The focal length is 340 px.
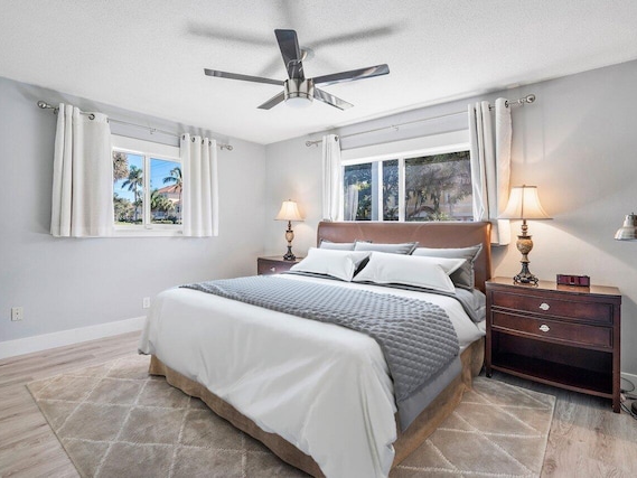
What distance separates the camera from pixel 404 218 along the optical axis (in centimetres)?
394

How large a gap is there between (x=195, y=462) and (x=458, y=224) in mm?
2796

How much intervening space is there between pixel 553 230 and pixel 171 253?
160 inches

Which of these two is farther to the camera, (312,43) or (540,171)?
(540,171)

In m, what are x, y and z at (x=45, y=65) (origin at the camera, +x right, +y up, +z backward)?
(-2.22, 1.41, -2.78)

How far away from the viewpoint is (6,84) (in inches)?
120

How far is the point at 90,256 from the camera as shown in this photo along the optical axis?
3.60 m

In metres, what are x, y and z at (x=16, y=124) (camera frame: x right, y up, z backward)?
(-2.76, 1.04, -3.13)

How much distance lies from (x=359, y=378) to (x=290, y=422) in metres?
0.40

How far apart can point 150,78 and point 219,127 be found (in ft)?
4.75

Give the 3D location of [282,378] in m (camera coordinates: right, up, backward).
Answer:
(-0.17, -0.67, -1.65)

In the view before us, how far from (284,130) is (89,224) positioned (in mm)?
2531

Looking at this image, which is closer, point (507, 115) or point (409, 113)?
point (507, 115)

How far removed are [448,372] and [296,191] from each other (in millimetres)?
3476

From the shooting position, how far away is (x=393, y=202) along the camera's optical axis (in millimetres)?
4052

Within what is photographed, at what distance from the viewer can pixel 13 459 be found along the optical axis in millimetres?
1750

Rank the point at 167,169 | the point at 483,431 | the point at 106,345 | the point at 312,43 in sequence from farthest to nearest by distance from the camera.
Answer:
the point at 167,169
the point at 106,345
the point at 312,43
the point at 483,431

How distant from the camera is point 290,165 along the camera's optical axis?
5.01 meters

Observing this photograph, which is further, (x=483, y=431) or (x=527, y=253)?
(x=527, y=253)

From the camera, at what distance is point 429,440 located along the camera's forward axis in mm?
1917

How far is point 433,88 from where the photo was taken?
3.19 m

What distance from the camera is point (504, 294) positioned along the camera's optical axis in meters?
2.65

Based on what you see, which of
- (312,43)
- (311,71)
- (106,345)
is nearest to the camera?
(312,43)
